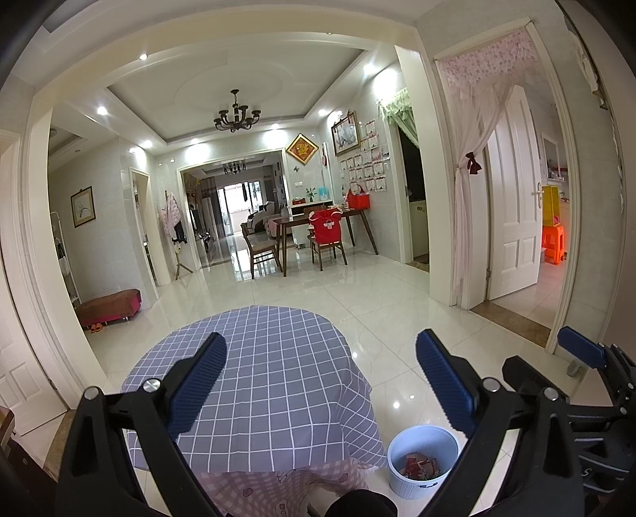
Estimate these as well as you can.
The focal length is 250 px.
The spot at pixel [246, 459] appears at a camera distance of twenty-seven centimetres.
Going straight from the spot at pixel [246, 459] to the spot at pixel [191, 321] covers two hundred forty-three centimetres.
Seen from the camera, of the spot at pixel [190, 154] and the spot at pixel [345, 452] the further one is the spot at pixel [190, 154].
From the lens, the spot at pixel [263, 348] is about fifty-five centimetres away.
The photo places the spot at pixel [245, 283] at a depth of three hundred twenty-seven centimetres.
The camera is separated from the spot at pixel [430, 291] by two hundred eight centimetres.
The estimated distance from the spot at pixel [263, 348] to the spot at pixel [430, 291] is one hundred ninety-two centimetres.
